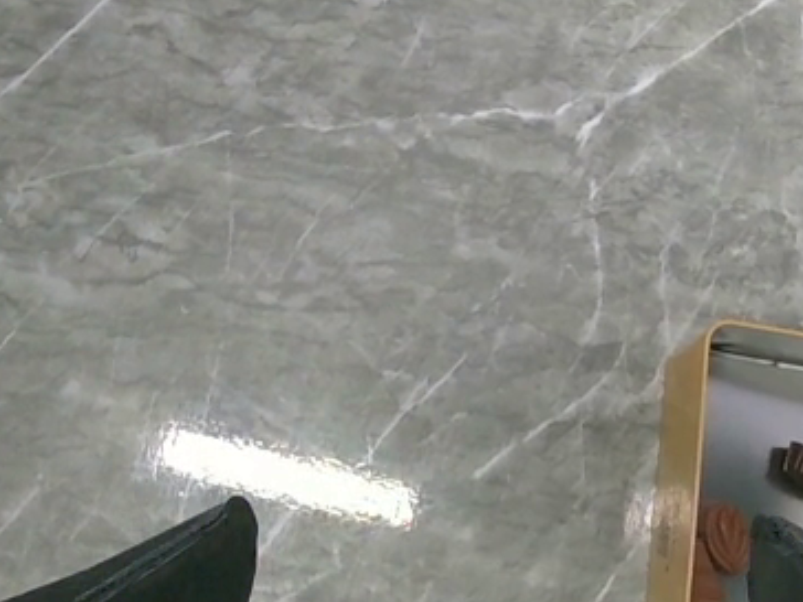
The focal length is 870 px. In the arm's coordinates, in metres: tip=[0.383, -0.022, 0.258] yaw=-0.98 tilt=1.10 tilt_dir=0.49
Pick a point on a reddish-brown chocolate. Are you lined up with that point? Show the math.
Reddish-brown chocolate: at (724, 530)
Where the gripper would land, going straight down: (409, 579)
Offset right in the picture ≈ 0.142 m
Offset up in the picture ≈ 0.024 m
Picture right, in the arm's axes = (cos(yaw), sin(yaw)) = (cos(-0.98), sin(-0.98)) = (0.557, -0.830)
Picture up, in the arm's axes = (-sin(yaw), cos(yaw)) = (0.830, 0.557)
Move = offset right × picture right + offset up × picture up = 0.142 × (0.557, -0.830) + 0.024 × (0.830, 0.557) = (0.099, -0.104) m
Goal = tip + move = (0.383, -0.022) + (0.099, -0.104) = (0.482, -0.126) m
Distance to move = √(0.099² + (-0.104)²) = 0.144 m
Lined up (within 0.02 m)? 0.144 ≥ 0.02, so no
